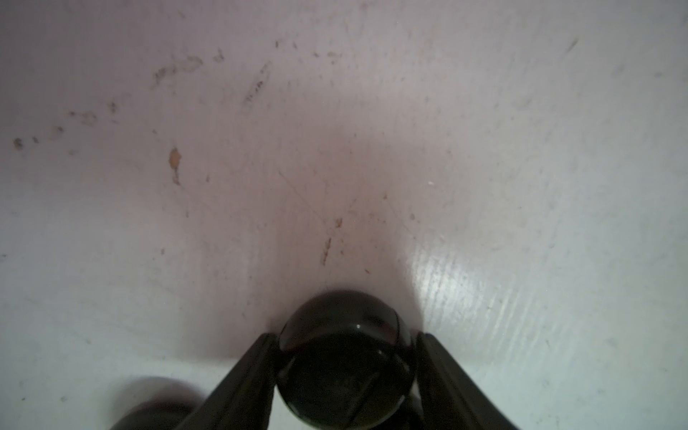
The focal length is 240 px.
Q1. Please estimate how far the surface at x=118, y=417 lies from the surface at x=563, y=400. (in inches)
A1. around 7.9 in

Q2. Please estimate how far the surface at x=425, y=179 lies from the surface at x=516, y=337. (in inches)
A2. around 3.0 in

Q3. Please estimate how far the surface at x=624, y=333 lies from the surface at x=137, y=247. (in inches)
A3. around 7.6 in

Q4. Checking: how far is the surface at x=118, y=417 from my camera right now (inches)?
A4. around 4.2 in

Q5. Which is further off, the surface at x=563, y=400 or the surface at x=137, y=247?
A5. the surface at x=563, y=400

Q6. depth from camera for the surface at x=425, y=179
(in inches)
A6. around 3.2 in

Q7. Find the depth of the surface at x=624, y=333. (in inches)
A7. around 3.9 in

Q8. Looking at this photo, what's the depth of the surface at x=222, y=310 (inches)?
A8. around 3.7 in

